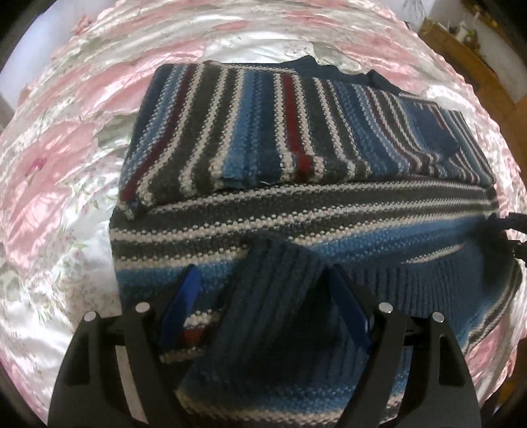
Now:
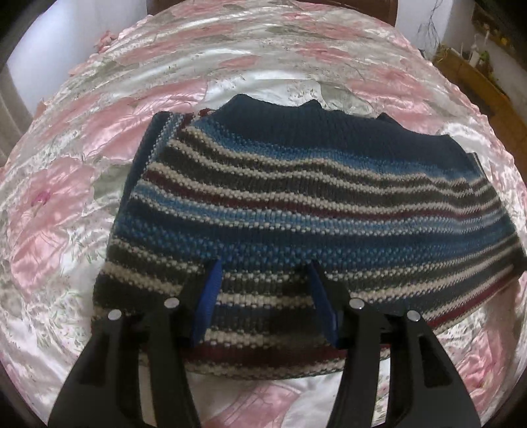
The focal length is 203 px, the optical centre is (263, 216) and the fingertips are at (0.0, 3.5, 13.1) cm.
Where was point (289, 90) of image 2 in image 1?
[284, 47]
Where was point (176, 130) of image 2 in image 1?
[183, 77]
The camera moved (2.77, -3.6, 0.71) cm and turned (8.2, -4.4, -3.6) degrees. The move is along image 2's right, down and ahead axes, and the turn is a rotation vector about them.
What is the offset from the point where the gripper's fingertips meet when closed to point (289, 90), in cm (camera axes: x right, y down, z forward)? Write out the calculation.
Same point in image 1: (284, 47)
Lens distortion: too large to triangulate
Depth by eye ≈ 24.8 cm
Right of the camera ≈ 3.6 cm
Down from the camera ≈ -18.0 cm
Offset = (right, down, depth) − fingertips = (3.6, -18.0, 24.8) − (0.0, 3.5, 13.1) = (3.6, -21.5, 11.7) cm
Between the fingers? no
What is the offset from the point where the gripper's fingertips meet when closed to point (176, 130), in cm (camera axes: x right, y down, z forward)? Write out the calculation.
Same point in image 1: (183, 77)
Lens distortion: too large to triangulate
Depth by eye ≈ 18.3 cm
Right of the camera ≈ -9.0 cm
Down from the camera ≈ -9.0 cm
Offset = (right, down, depth) − fingertips = (-9.0, -9.0, 18.3) − (0.0, 3.5, 13.1) = (-9.0, -12.5, 5.2) cm
Between the fingers? no
